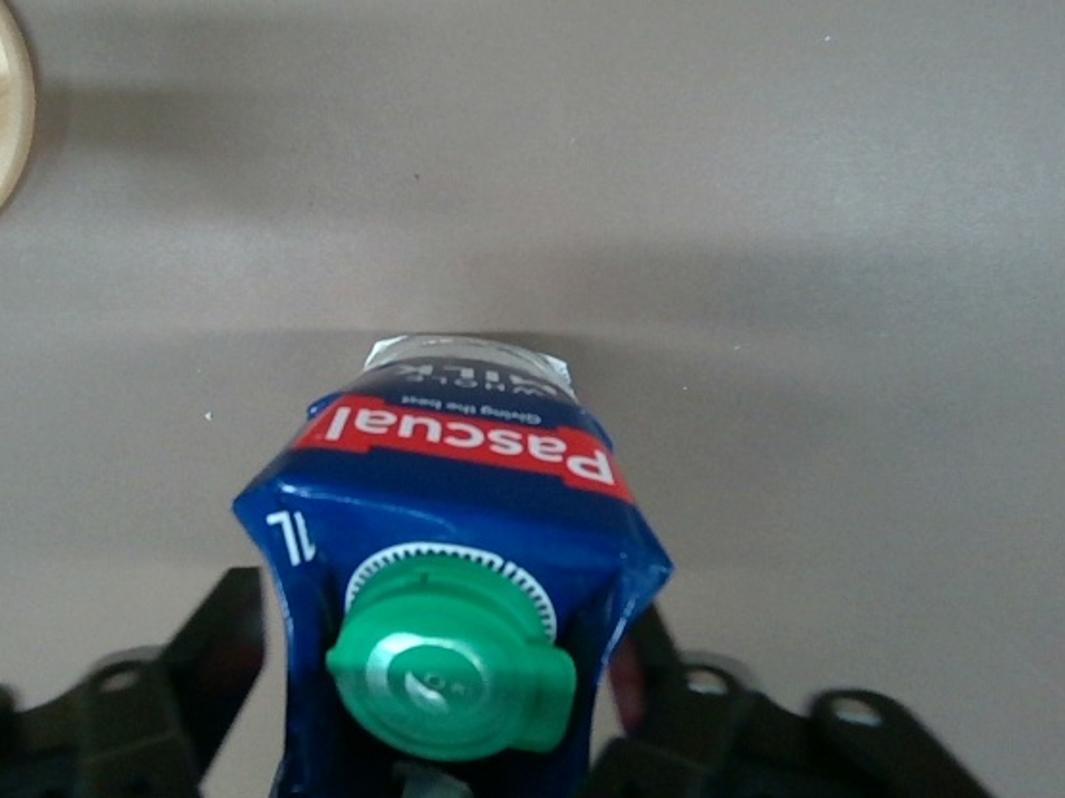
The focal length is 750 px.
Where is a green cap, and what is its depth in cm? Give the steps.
Location: (446, 664)
Edge pixels: (347, 612), (567, 718)
Apparent size = sqrt((567 - 347)**2 + (718 - 612)**2) = 244 px
True size ~ 3.4 cm
Depth = focal length * true size / apparent size = 750 * 3.4 / 244 = 10.5 cm
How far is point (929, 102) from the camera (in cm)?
27.5
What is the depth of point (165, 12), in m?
0.266
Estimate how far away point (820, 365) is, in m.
0.289
